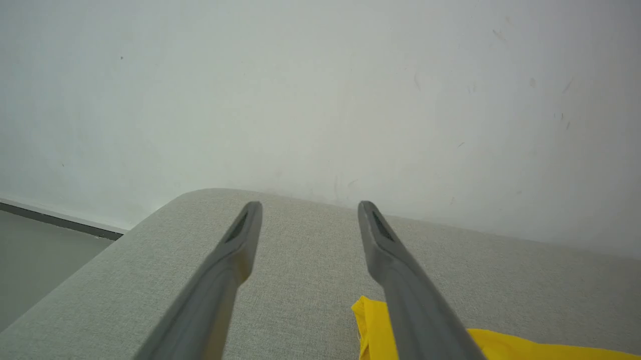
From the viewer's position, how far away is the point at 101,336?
216mm

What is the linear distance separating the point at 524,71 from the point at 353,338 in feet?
1.660

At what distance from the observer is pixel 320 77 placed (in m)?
0.489

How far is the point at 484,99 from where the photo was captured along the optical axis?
454 millimetres

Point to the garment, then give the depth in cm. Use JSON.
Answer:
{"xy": [373, 325], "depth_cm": 21.8}

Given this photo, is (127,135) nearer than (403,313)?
No

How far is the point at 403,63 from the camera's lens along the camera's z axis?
1.486ft

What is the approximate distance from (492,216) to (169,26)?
0.797m

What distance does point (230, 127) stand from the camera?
0.571 metres

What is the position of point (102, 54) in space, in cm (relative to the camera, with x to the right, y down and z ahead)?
(-49.1, -26.9, 53.8)

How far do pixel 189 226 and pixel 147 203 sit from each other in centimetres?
46.0

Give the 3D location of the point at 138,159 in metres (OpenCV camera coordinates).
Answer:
(-0.482, -0.036, 0.649)

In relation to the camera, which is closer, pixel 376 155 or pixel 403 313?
pixel 403 313

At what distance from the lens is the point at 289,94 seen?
51.4 centimetres

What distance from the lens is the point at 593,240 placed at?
52.8 centimetres

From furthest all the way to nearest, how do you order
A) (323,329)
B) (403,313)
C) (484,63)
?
1. (484,63)
2. (323,329)
3. (403,313)

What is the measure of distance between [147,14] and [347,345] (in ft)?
2.171

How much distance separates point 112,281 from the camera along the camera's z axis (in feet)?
0.901
